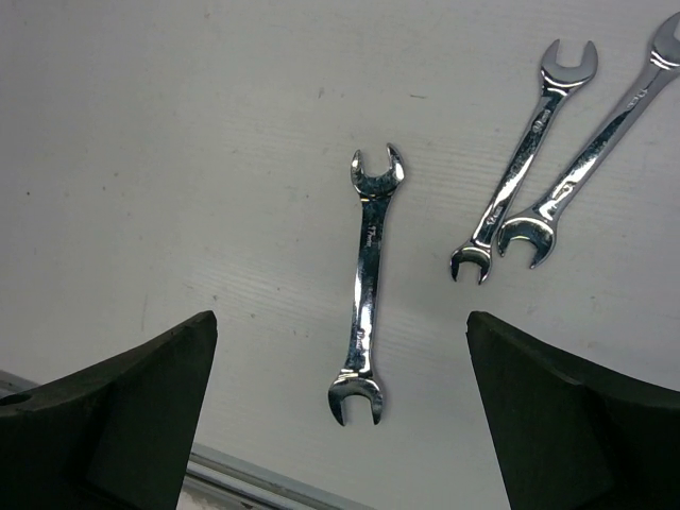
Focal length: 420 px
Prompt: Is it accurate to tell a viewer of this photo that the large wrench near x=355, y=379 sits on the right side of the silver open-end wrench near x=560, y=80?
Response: No

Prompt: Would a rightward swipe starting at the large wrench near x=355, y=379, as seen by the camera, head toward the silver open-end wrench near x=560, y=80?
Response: Yes

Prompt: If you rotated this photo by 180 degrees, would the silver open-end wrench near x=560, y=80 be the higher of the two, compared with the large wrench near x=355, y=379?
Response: No

